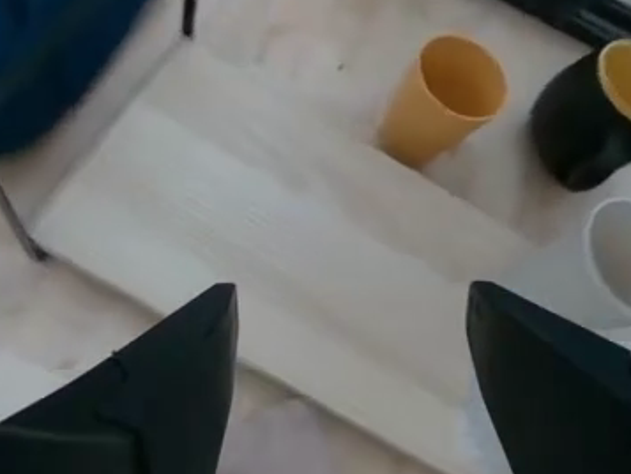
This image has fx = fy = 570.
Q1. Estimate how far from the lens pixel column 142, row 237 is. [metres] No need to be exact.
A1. 0.38

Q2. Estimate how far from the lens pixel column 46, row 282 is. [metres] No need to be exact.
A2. 0.40

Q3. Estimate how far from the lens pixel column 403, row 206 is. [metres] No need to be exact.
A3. 0.45

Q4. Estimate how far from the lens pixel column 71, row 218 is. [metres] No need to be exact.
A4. 0.37

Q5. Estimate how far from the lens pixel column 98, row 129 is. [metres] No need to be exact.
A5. 0.44

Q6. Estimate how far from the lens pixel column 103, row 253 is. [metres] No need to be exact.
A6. 0.37

